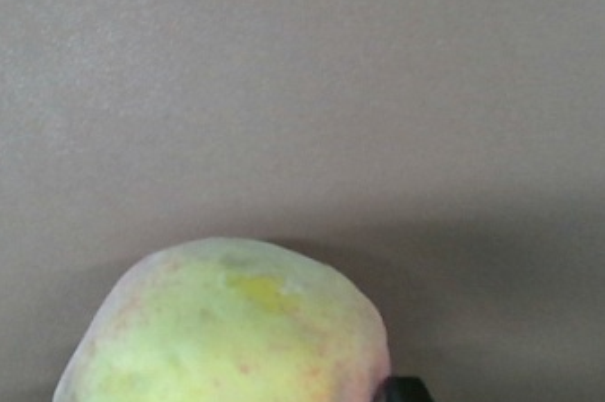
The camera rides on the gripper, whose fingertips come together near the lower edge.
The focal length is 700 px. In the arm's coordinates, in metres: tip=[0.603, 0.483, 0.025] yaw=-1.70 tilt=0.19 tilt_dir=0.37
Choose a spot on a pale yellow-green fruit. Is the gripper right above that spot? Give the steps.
Pale yellow-green fruit: pixel (219, 383)
Spot straight below the gripper: (185, 391)
Gap right in the picture ≈ 0.013 m
Gap up in the picture ≈ 0.015 m
Picture right, in the arm's axes = (cos(yaw), sin(yaw)) = (cos(-1.70), sin(-1.70)) = (-0.129, -0.992)
Picture up, in the arm's axes = (-sin(yaw), cos(yaw)) = (0.992, -0.129)
Move = gap right · picture right + gap up · picture up = 0.013 · (-0.129, -0.992) + 0.015 · (0.992, -0.129) = (0.013, -0.015) m
New position = tip + move = (0.603, 0.483) + (0.013, -0.015) = (0.616, 0.468) m
Length of the move = √(0.013² + (-0.015)²) = 0.01985 m
Lined up (within 0.02 m)? 0.01985 < 0.02, so yes
